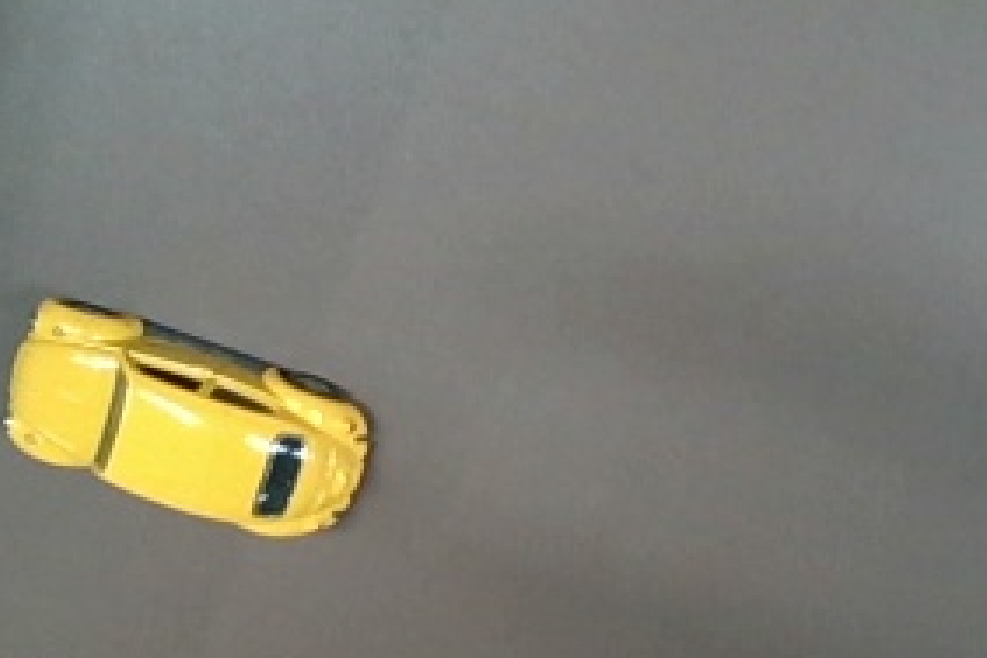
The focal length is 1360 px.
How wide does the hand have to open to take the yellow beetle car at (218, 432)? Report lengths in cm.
5.1 centimetres

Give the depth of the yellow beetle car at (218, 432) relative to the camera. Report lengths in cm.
37.8 centimetres

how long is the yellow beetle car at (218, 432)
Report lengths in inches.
4.1 inches

